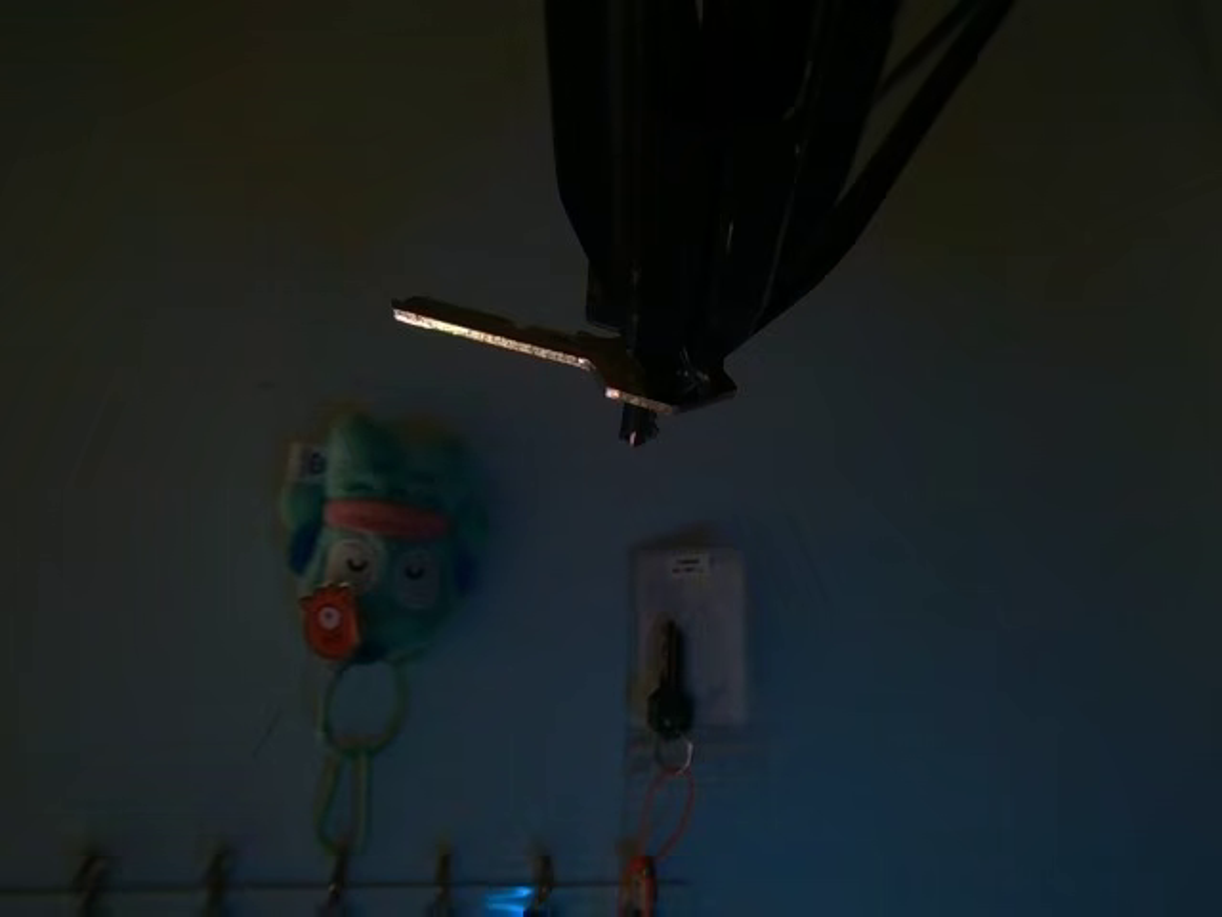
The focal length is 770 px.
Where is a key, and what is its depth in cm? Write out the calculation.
Pixel: (669, 711)
Edges: (670, 621), (670, 740)
Size in the image = 740 - 621 = 119 px
True size ≈ 5.3 cm
Depth = focal length * true size / size in the image = 770 * 5.3 / 119 = 34.3 cm
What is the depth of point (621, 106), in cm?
7.3
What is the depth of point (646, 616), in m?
0.361
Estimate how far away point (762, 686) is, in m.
0.369
